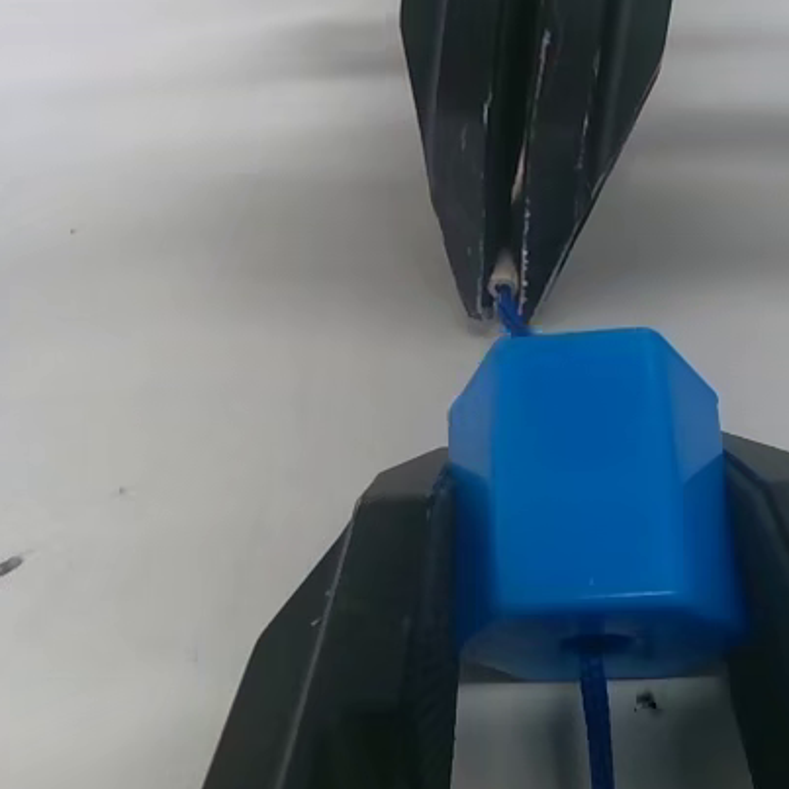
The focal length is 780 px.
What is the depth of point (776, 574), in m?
0.07
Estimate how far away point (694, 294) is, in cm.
11.9
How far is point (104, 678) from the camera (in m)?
0.10
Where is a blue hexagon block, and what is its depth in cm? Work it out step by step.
Position in the image: (594, 494)
Edges: (589, 333), (600, 650)
Size in pixels = √((600 − 589)² + (650 − 333)²) = 317 px
Actual size ≈ 3.3 cm
Depth = focal length × actual size / size in pixels = 780 × 3.3 / 317 = 8.1 cm
